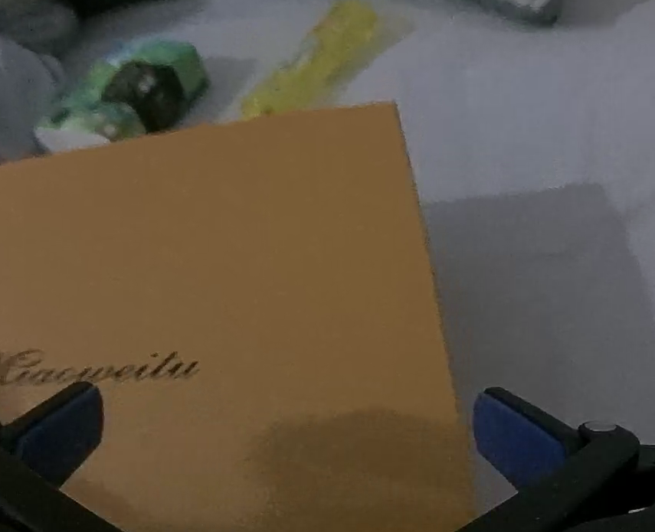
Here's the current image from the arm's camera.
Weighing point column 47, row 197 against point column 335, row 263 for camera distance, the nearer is point column 335, row 263.
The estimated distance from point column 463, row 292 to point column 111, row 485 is 23.5cm.
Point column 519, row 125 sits 43.2cm from the camera.
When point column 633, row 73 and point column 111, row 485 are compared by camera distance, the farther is point column 633, row 73.
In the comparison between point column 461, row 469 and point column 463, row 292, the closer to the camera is point column 461, row 469.
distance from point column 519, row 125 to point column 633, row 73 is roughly 15.2cm
